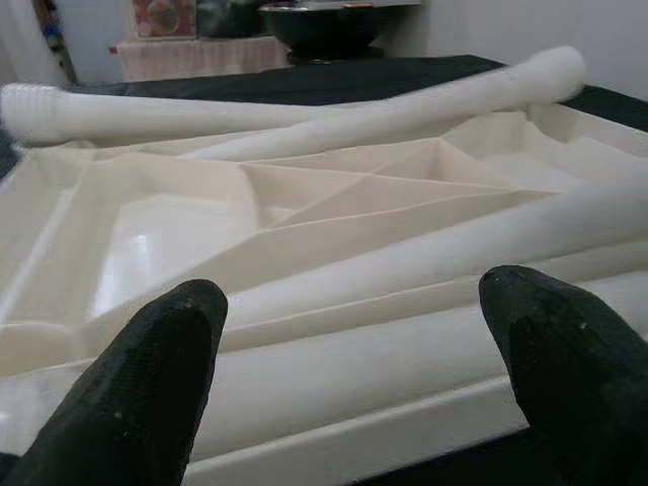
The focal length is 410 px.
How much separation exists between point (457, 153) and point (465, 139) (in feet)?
0.27

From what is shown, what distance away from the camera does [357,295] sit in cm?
16.0

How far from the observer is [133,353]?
0.07 metres

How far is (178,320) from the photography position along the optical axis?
0.08 meters

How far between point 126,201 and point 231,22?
98.2 cm

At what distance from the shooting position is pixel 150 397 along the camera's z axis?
64 millimetres

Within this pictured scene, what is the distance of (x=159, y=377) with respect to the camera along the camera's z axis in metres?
0.07

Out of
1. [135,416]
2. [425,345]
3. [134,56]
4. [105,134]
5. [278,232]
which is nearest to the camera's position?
[135,416]

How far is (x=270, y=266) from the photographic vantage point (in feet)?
0.64

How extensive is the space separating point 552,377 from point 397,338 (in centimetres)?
7.7

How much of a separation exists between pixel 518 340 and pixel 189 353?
2.53 inches

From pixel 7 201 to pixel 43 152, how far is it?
102mm

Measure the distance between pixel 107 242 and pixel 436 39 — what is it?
2.905 ft

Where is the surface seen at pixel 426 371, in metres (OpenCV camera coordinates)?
(0.033, 0.044, 0.140)

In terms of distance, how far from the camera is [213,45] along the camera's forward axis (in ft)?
3.74

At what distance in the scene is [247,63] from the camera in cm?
119.1

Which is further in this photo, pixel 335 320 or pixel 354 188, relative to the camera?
pixel 354 188

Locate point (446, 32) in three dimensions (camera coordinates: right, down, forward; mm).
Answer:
(254, -457, 900)

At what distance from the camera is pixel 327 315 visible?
15.2 centimetres

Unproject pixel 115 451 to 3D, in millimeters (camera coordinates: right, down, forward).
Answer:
(-29, 29, 56)

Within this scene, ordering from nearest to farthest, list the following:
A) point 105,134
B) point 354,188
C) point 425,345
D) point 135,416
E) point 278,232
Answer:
point 135,416
point 425,345
point 278,232
point 354,188
point 105,134

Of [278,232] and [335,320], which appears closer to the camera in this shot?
[335,320]

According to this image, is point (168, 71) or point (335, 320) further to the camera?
point (168, 71)
